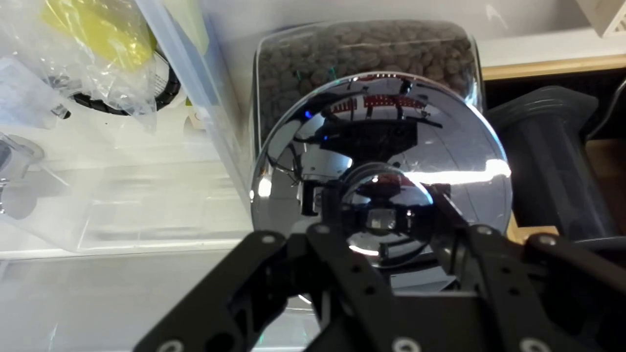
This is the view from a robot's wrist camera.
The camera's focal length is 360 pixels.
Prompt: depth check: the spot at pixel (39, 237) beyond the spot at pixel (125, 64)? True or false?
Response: true

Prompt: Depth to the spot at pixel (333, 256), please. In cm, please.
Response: approx. 10.4 cm

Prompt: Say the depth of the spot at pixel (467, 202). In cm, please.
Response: approx. 17.3 cm

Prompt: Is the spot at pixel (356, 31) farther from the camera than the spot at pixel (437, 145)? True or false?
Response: true

